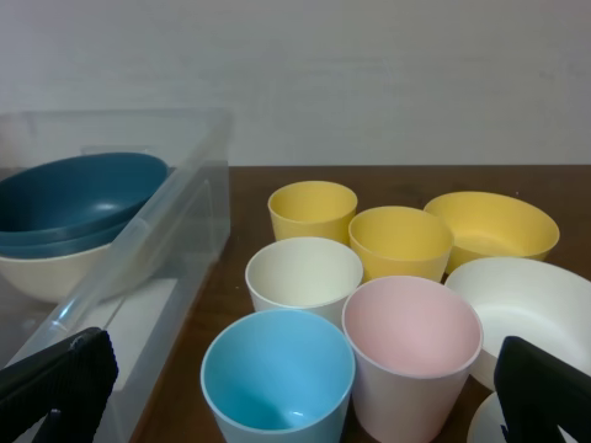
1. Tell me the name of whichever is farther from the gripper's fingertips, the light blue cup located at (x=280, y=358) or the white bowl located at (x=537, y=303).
white bowl
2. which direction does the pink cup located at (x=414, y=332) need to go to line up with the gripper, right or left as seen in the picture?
left
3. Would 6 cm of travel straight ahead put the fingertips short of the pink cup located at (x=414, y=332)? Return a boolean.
True
